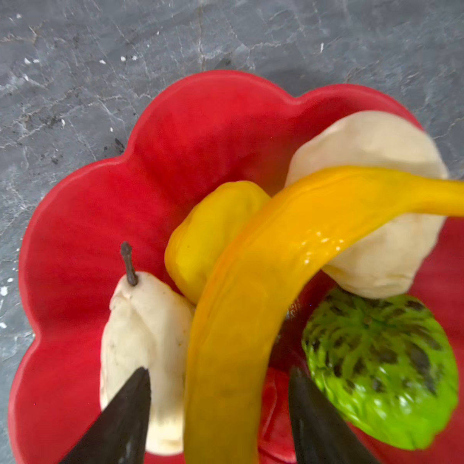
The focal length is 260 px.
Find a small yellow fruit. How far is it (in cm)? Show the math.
Location: (207, 237)
Endpoints: (174, 282), (246, 181)
Span in pixels = √((246 - 174)² + (282 - 181)²) = 124 px
Physical span ≈ 5.6 cm
Depth = focal length · physical span / span in pixels = 260 · 5.6 / 124 = 11.7 cm
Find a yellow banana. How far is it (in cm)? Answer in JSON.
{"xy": [267, 281], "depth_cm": 8.2}
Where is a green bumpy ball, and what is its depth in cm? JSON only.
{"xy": [384, 362], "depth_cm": 11.1}
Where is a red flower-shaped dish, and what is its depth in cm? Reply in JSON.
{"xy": [195, 132], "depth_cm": 13.7}
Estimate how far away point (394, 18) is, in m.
0.19
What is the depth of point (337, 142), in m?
0.11
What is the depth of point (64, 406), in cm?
13.1
